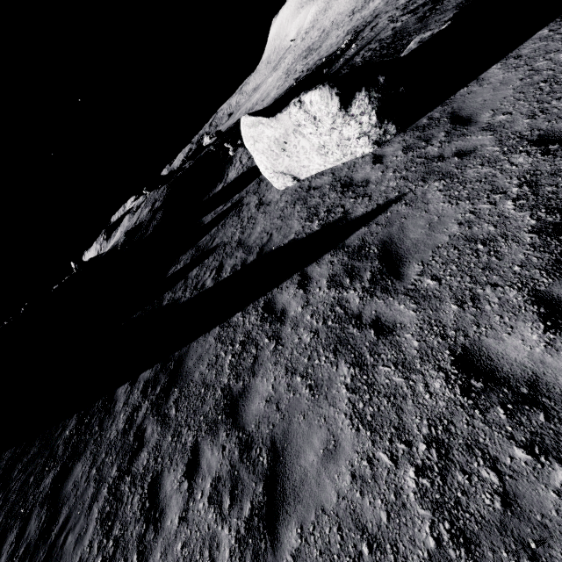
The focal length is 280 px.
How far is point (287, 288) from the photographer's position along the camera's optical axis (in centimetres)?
653

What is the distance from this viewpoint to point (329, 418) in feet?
13.2

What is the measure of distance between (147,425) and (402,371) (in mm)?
5869

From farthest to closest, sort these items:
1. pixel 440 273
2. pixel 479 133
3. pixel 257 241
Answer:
1. pixel 257 241
2. pixel 479 133
3. pixel 440 273

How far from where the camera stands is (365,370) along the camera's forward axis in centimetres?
413

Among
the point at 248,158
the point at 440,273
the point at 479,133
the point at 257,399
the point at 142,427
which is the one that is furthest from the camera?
the point at 248,158

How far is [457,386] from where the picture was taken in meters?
3.30

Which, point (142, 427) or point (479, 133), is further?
point (142, 427)

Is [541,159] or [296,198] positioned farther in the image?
[296,198]

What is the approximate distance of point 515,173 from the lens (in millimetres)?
4605

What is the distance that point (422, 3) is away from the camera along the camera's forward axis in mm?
16016

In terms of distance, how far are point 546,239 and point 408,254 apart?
177 cm

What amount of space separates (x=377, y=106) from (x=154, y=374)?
9215 millimetres

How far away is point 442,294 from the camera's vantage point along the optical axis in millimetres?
4102

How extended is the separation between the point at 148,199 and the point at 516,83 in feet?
81.3

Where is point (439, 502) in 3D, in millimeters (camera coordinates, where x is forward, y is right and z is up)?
(2807, 1583, -2215)

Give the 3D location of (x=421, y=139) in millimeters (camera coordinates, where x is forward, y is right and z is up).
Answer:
(6922, 3450, 3493)

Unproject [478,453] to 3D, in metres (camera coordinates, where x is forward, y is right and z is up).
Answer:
(2.85, 2.00, -1.75)

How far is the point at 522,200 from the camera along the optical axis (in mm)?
4227

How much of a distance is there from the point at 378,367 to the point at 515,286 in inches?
79.8

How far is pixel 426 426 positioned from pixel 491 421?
2.11 ft

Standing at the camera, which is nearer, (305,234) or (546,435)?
(546,435)

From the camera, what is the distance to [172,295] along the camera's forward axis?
10539 mm
